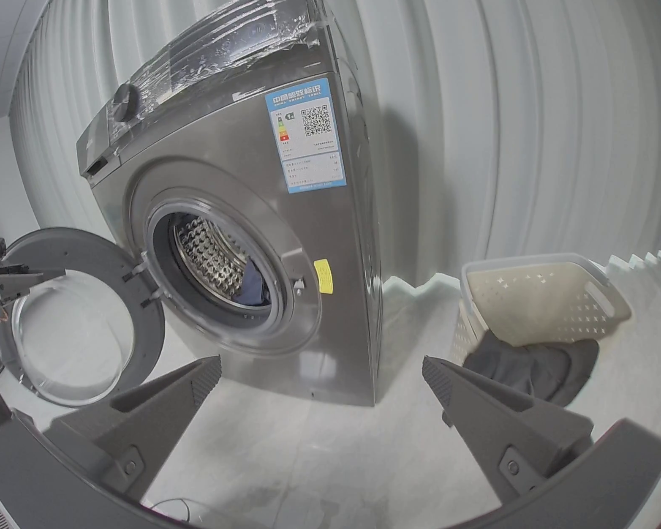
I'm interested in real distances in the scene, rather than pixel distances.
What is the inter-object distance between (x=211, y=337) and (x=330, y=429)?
408mm

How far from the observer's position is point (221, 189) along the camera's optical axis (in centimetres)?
26.7

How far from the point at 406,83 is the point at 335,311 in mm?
675

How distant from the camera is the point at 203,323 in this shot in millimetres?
494

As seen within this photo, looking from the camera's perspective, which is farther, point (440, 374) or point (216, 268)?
point (216, 268)

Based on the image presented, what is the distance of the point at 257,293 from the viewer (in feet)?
1.70

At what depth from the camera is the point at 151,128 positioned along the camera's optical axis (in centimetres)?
21.6

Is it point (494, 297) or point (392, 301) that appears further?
point (392, 301)

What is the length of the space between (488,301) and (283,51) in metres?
0.66

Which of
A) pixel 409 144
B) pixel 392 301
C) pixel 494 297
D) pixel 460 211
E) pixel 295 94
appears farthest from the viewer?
pixel 392 301

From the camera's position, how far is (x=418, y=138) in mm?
595

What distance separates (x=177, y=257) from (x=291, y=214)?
38.6 cm

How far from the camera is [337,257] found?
0.929ft

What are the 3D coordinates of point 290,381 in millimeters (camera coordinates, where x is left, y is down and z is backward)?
(103, 313, -542)

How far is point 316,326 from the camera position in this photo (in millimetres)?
379

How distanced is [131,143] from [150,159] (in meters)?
0.05

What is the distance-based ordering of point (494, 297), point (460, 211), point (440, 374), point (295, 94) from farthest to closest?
1. point (460, 211)
2. point (494, 297)
3. point (295, 94)
4. point (440, 374)

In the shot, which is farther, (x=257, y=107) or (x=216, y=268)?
(x=216, y=268)

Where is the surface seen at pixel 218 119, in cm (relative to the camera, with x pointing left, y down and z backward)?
(12.9, -16.6, -20.2)

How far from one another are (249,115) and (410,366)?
74.7 cm

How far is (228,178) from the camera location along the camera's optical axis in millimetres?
251

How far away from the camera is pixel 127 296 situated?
0.38 meters

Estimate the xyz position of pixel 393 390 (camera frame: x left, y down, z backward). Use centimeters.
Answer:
(-19.0, 37.4, -59.7)
